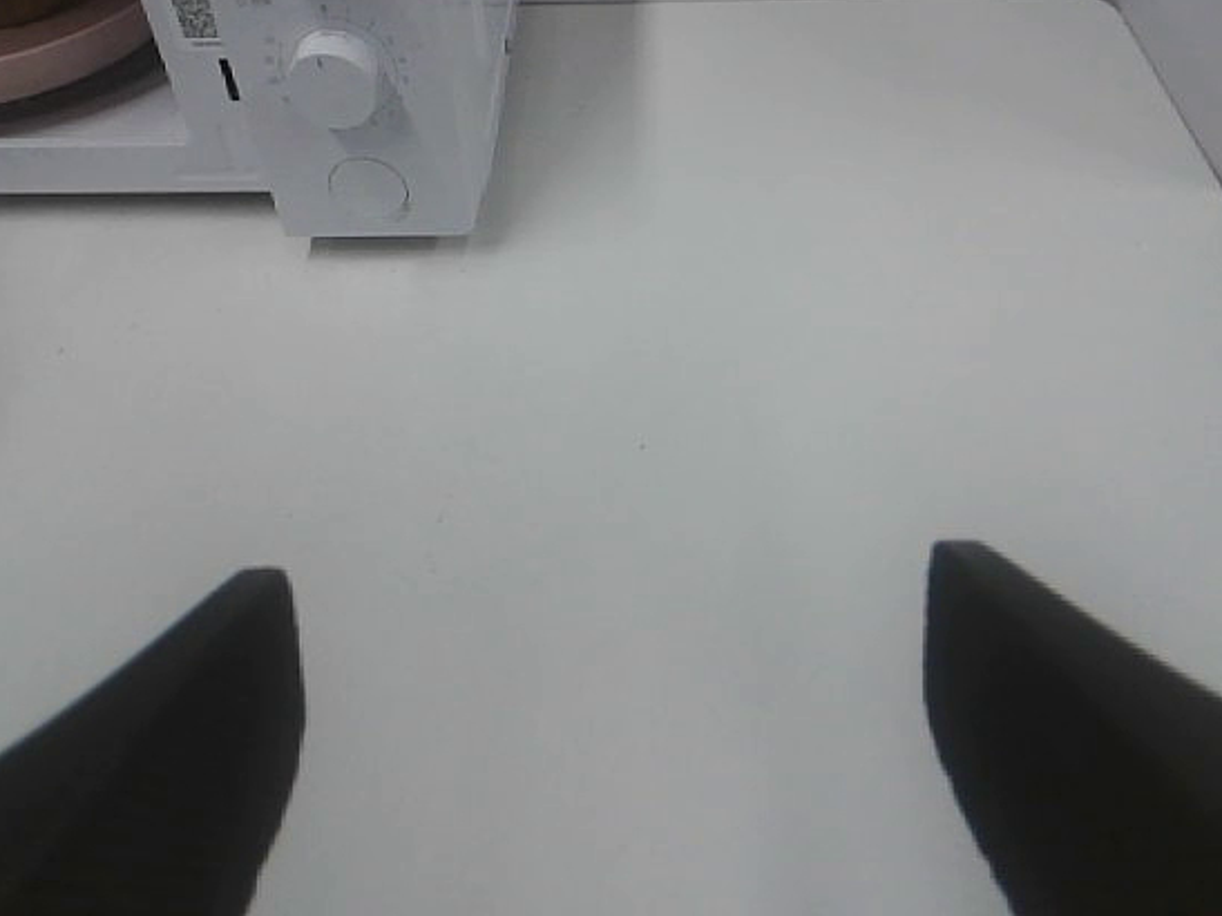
A gripper closing on the timer knob at (336, 72) needs an opening of about 1.5 inches.
The 3D distance between the timer knob at (336, 72) and the microwave at (287, 32) comes to 1.1 inches.
The camera is separated from the timer knob at (336, 72) by 17.6 inches.
From where the picture was taken, the microwave is about 17.7 inches away.
